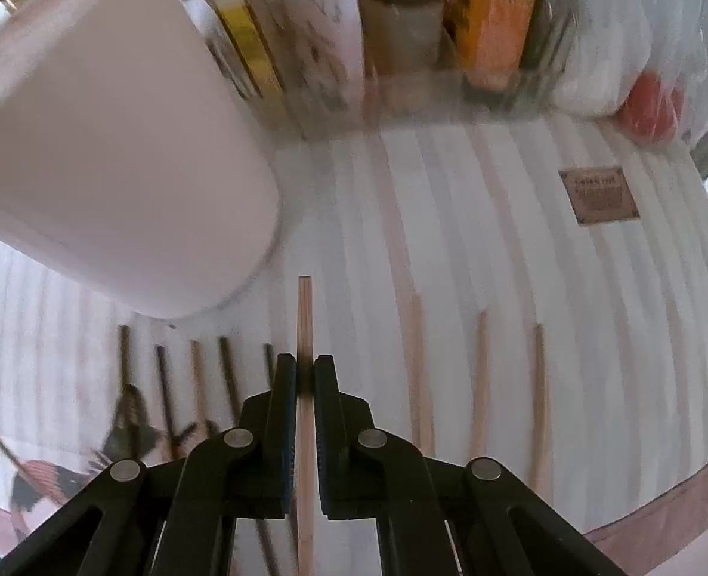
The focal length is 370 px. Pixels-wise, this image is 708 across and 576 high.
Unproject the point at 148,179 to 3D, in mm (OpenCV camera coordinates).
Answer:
(-85, -45, 132)

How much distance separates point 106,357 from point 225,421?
0.12 metres

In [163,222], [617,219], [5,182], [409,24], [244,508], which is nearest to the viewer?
[244,508]

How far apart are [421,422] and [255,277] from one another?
147mm

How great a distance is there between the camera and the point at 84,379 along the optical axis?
23.5 centimetres

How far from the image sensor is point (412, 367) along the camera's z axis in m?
0.22

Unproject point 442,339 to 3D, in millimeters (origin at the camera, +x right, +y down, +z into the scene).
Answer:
(57, 33, 228)

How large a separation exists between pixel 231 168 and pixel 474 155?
0.19 m

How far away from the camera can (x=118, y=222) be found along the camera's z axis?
0.14m

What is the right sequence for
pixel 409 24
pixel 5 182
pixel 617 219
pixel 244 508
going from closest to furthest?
pixel 244 508 < pixel 5 182 < pixel 409 24 < pixel 617 219

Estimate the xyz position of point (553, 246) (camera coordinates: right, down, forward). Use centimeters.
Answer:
(14.7, -2.9, 24.0)

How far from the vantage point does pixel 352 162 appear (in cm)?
27.0

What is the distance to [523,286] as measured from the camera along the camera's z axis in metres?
0.23

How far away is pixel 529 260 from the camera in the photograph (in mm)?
238

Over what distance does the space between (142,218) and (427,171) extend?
201 mm

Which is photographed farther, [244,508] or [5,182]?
[5,182]

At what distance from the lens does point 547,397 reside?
0.21 meters

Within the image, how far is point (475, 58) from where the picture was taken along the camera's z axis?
9.16 inches

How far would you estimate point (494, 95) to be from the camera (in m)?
0.27

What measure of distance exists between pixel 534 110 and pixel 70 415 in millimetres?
481

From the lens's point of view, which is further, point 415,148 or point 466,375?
point 415,148

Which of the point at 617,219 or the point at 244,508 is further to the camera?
the point at 617,219

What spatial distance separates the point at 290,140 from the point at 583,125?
0.27 m
